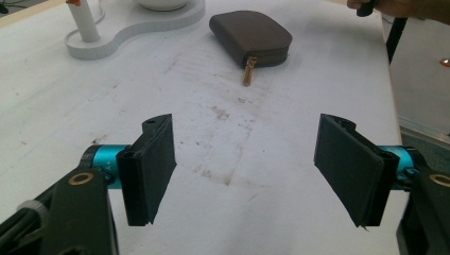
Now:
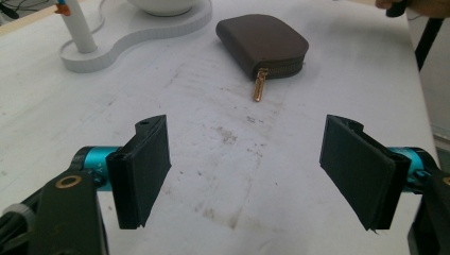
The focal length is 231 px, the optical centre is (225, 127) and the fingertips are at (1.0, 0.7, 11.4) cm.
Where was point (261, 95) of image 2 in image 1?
[251, 80]
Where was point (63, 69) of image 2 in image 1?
[68, 56]
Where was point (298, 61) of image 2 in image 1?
[283, 51]
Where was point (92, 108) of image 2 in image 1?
[99, 90]
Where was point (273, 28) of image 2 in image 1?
[260, 22]
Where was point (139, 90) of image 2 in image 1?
[141, 76]
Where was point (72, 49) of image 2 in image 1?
[77, 38]
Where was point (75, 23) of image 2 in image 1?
[81, 14]
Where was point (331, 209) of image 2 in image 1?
[309, 171]
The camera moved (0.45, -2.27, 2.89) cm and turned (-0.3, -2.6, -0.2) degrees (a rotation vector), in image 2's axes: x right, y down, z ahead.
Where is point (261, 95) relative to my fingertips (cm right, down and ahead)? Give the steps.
Match in image 1: (251, 80)
Lens distortion: small
With the camera's turn undone = (251, 80) rotated by (0.3, 2.6, 0.2) degrees = (262, 79)
Shift in y = 79 - 95 = -16 px
Pixels from centre = 79 - 127 = -48 px
Depth = (focal length · move down - pixels from centre · move ahead) / shift = (231 · (-2.27) - (-48) · 2.89) / (-16) = (-524.37 - (-138.72)) / (-16) = -385.65 / (-16) = 24.1 cm
Right of the camera = (x - centre x) · depth / focal length = (261 - 225) · 24.1 / 231 = 3.8 cm
Down from the camera = (y - centre y) · depth / focal length = (95 - 127) · 24.1 / 231 = -3.3 cm
From the fingertips = (right, down, depth) - fingertips = (3.8, -3.3, 24.1) - (1.0, 0.7, 11.4) = (2.8, -4.0, 12.7) cm
Between the fingers? no
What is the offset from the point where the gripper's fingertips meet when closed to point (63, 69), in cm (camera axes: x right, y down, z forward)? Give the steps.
Match in image 1: (68, 56)
Lens distortion: small
With the camera's turn undone = (68, 56) rotated by (0.3, 2.6, 0.2) degrees = (83, 56)
Shift in x = 83 - 63 = 20 px
Pixels from centre = 83 - 225 = -142 px
Depth = (focal length · move right - pixels from centre · move ahead) / shift = (231 · 0.45 - (-142) · 2.89) / 20 = (103.95 - (-410.38)) / 20 = 514.33 / 20 = 25.7 cm
Right of the camera ≈ -18.2 cm
Down from the camera ≈ -6.5 cm
From the fingertips = (right, down, depth) - fingertips = (-18.2, -6.5, 25.7) - (1.0, 0.7, 11.4) = (-19.2, -7.2, 14.3) cm
Between the fingers? no
